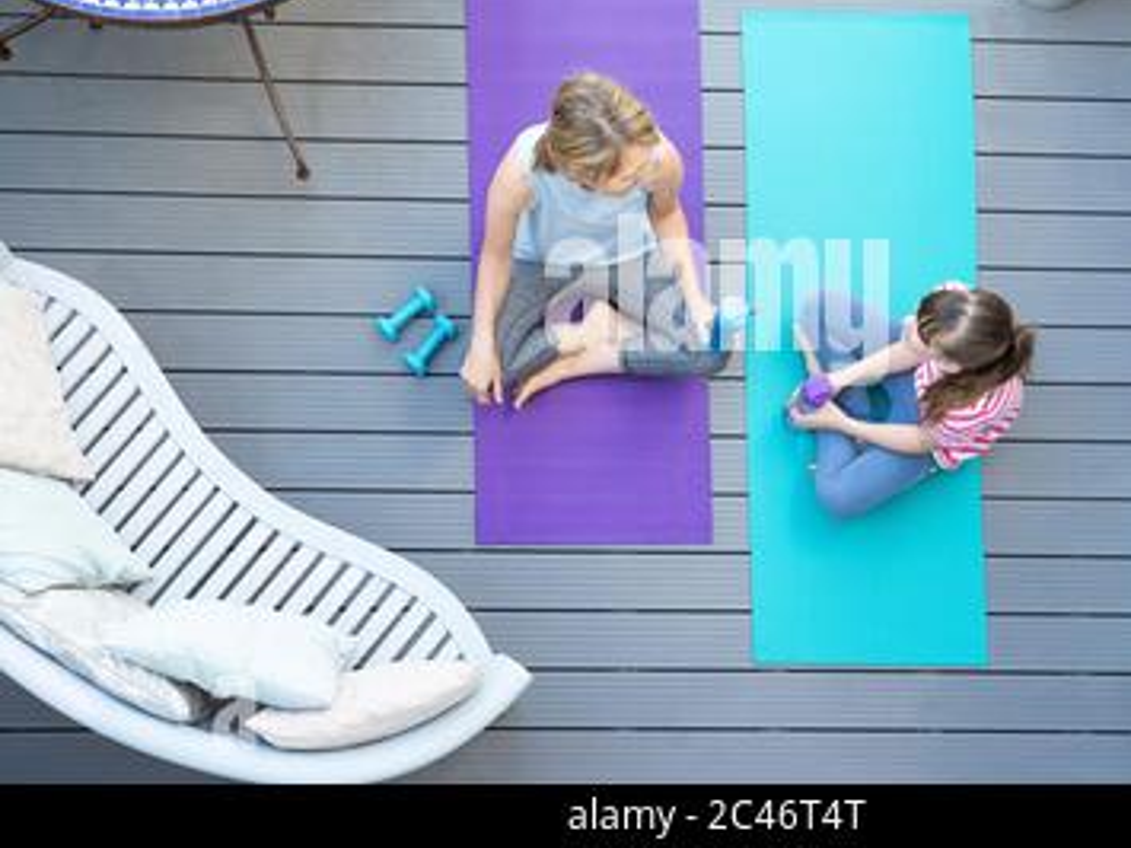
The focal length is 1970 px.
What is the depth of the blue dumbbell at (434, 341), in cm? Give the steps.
Edges: (451, 318), (410, 372)
Physical span ≈ 13.8 cm
Span in pixels = √((451 − 410)² + (372 − 318)²) = 68 px
Distance from the camera = focal length × physical span / span in pixels = 1970 × 13.8 / 68 = 399.8 cm
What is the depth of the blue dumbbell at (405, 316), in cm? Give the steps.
Edges: (379, 336), (433, 293)
Physical span ≈ 13.8 cm
Span in pixels = √((433 − 379)² + (336 − 293)²) = 69 px
Distance from the camera = focal length × physical span / span in pixels = 1970 × 13.8 / 69 = 394.0 cm
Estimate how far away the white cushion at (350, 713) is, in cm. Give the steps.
Edges: (252, 735), (482, 673)
Physical span ≈ 39.3 cm
Span in pixels = √((482 − 252)² + (735 − 673)²) = 238 px
Distance from the camera = focal length × physical span / span in pixels = 1970 × 39.3 / 238 = 325.3 cm
